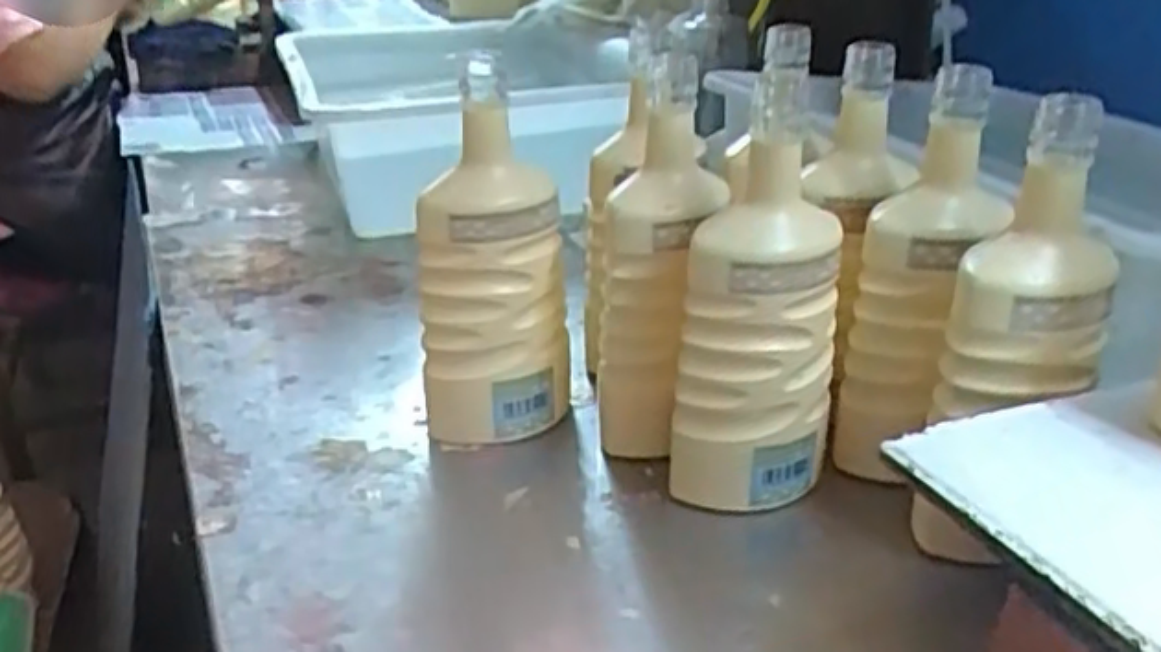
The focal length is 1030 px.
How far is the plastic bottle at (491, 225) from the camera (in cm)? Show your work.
Edges: (479, 53), (501, 442)
Physical span ≈ 26.1 cm
Span in pixels = √((501 - 479)² + (442 - 53)²) = 390 px
Depth = focal length · physical span / span in pixels = 1030 · 26.1 / 390 = 68.9 cm
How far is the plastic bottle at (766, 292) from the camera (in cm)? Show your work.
Edges: (782, 70), (738, 512)
Physical span ≈ 27.1 cm
Span in pixels = √((782 - 738)² + (512 - 70)²) = 444 px
Depth = focal length · physical span / span in pixels = 1030 · 27.1 / 444 = 62.9 cm
